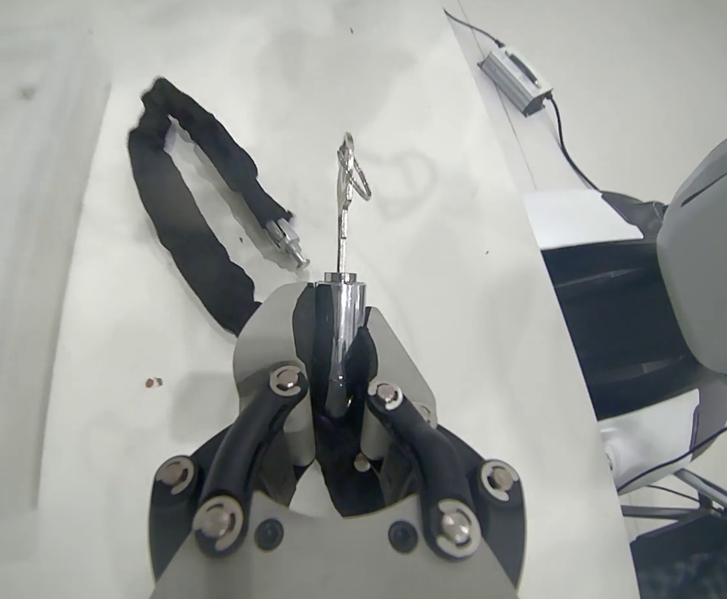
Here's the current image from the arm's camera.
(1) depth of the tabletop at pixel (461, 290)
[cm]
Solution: 23.7 centimeters.
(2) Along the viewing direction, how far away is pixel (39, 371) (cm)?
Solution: 15.0 centimeters.
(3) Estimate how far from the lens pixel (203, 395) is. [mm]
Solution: 176 millimeters.
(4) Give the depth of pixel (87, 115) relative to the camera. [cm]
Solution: 20.0 centimeters.
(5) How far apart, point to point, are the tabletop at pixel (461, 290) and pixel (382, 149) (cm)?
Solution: 13.1 centimeters.
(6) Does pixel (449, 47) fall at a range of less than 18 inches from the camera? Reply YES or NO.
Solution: YES.
